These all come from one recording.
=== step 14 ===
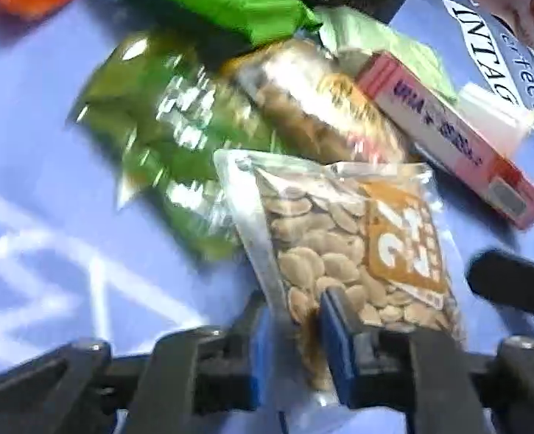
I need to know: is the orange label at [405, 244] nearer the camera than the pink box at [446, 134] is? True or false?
true
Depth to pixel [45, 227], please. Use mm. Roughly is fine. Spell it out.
one hundred forty-three millimetres
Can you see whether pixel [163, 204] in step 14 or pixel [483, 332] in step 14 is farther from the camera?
pixel [483, 332] in step 14
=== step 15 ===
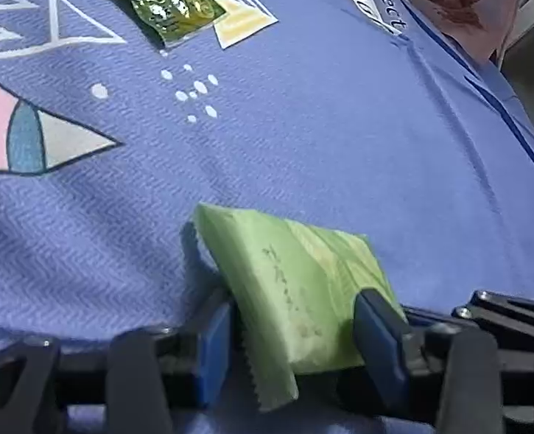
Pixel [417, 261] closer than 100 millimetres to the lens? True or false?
false
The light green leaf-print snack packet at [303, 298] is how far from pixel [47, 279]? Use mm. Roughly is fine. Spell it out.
sixty-seven millimetres
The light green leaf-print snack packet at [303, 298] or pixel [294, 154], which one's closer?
the light green leaf-print snack packet at [303, 298]
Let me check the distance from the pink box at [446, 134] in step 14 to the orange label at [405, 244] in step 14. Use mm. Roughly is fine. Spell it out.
eighty-seven millimetres
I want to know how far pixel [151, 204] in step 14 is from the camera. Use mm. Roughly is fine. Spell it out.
one hundred sixty-five millimetres
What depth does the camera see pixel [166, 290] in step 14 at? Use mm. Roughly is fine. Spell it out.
one hundred fifty-two millimetres
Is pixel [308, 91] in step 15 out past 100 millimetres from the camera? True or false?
true
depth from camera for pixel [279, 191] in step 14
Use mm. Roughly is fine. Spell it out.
one hundred sixty-seven millimetres
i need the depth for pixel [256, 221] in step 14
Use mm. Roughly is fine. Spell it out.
one hundred sixty millimetres
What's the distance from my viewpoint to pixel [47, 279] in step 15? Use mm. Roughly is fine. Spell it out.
one hundred twenty-seven millimetres
